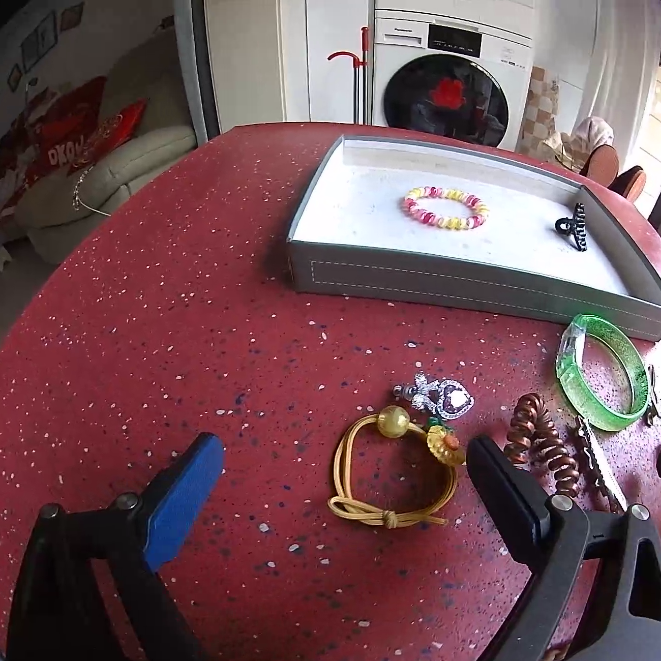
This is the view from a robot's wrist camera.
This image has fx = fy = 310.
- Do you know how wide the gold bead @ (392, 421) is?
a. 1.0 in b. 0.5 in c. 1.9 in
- b.
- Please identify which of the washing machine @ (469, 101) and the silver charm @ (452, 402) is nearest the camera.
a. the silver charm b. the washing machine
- a.
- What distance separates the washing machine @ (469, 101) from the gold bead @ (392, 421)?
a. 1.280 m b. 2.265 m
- a.
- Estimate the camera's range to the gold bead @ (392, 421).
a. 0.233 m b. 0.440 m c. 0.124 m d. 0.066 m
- c.
